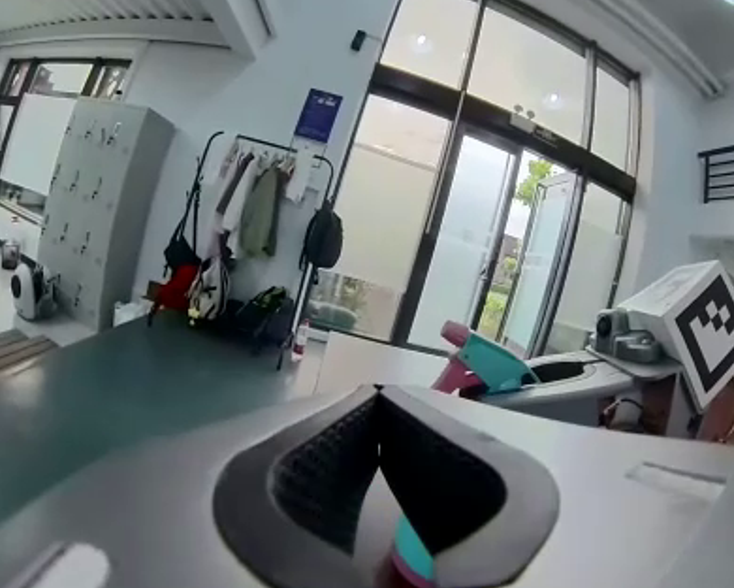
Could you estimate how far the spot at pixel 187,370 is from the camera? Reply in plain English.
Close to 151 cm.
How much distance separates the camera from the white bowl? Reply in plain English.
I'd need a view that shows the white bowl, and this one doesn't.
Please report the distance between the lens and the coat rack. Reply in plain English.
Roughly 171 cm from the viewpoint.
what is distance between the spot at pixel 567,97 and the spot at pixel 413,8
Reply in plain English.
Best guess: 202 cm.
